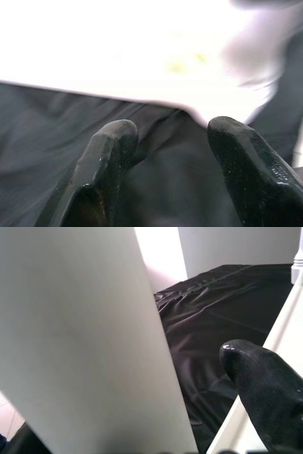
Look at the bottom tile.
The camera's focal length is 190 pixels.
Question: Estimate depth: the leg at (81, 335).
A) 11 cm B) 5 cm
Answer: B

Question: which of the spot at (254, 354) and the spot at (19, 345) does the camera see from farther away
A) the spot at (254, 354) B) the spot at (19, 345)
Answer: A

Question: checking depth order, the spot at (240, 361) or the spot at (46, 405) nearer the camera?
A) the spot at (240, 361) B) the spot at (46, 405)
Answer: B

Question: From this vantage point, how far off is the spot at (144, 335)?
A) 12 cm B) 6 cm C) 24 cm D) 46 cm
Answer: B

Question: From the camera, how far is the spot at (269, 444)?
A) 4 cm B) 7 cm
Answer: B

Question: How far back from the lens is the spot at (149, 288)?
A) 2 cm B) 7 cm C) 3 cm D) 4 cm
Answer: B

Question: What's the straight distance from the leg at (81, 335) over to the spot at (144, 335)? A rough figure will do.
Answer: 2 cm

